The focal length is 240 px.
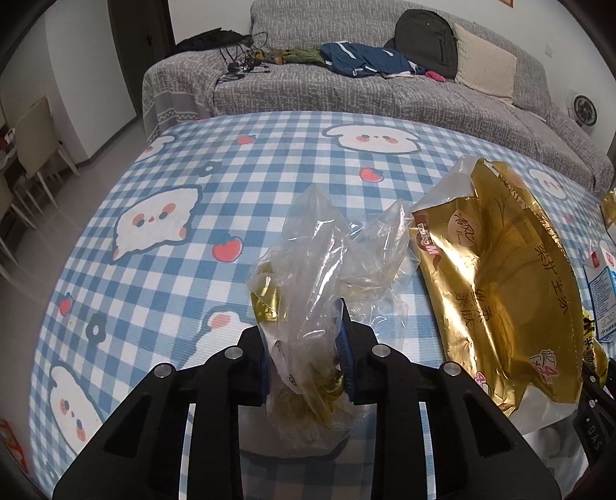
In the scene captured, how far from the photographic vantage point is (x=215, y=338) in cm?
12.9

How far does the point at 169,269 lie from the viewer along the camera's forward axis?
0.520 feet

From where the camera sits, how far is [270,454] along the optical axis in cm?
8.9

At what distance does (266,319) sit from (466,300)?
12.1 cm

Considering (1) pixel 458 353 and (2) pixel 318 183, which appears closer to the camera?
(1) pixel 458 353

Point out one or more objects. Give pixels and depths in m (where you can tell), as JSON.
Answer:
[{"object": "large gold foil bag", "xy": [497, 277], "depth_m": 0.113}, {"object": "blue checked tablecloth", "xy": [231, 173], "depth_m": 0.222}, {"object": "clear plastic bag", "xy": [320, 246]}]

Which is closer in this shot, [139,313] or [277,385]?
[277,385]

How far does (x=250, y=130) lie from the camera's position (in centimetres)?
27.9

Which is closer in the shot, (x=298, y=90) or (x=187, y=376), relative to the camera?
(x=187, y=376)

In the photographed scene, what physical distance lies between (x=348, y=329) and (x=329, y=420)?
46 mm

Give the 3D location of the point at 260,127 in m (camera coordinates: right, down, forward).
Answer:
(-0.060, -0.168, 0.282)

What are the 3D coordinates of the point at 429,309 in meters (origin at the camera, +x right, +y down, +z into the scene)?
(0.079, 0.036, 0.134)

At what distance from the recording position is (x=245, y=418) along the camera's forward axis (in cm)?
10.1

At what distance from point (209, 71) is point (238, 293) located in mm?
864

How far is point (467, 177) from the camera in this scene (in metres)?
0.122

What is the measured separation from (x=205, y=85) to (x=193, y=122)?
484 millimetres

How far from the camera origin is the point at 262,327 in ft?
0.303

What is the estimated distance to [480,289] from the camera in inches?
4.88
